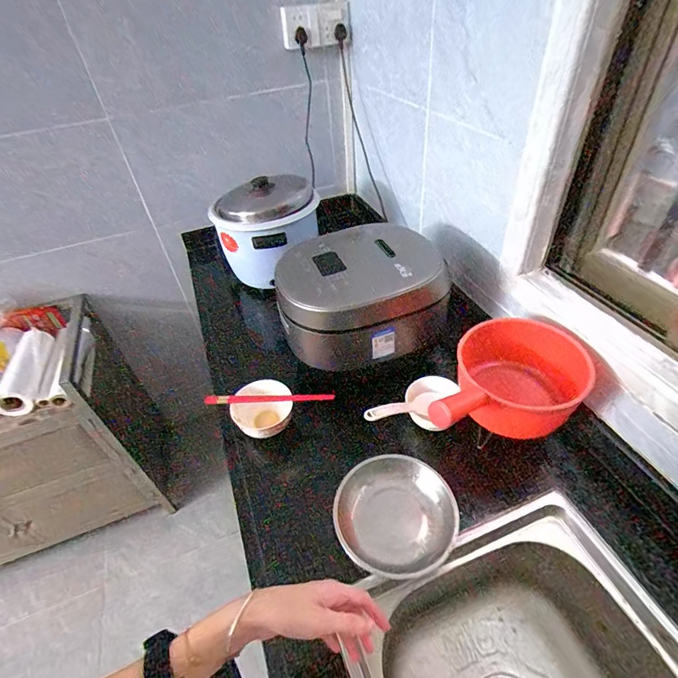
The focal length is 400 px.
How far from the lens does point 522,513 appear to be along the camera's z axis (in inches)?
24.31

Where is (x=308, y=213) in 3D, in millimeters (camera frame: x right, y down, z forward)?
(-75, -308, 970)

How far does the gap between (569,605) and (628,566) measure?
15.2 centimetres

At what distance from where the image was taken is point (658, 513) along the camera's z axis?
0.57 meters

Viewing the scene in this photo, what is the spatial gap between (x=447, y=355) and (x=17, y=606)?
1650mm

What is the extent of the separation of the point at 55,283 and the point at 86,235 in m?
0.21

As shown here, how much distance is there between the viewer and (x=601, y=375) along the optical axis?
0.63 meters

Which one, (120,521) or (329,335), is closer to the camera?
(329,335)

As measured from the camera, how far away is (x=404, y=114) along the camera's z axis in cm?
96.5

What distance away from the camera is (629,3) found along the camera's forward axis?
19.87 inches

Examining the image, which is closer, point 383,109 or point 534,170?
point 534,170

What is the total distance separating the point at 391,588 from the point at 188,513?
1145 millimetres

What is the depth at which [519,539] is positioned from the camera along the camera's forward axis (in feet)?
1.99

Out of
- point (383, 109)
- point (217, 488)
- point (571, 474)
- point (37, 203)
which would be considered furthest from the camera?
point (217, 488)

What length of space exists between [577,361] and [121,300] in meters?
1.35

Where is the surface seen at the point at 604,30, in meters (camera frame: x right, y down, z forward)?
(0.346, -0.402, 0.516)

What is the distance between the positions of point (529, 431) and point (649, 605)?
0.26 meters

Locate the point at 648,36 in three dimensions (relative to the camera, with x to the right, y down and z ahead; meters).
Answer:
(0.410, -0.401, 0.525)

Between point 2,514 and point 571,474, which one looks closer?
point 571,474

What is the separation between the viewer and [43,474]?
1.16m

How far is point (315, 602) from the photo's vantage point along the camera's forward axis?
37.1 centimetres

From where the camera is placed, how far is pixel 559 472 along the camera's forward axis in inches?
25.48

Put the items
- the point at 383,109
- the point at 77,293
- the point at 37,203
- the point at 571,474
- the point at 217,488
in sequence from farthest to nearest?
the point at 217,488
the point at 77,293
the point at 37,203
the point at 383,109
the point at 571,474
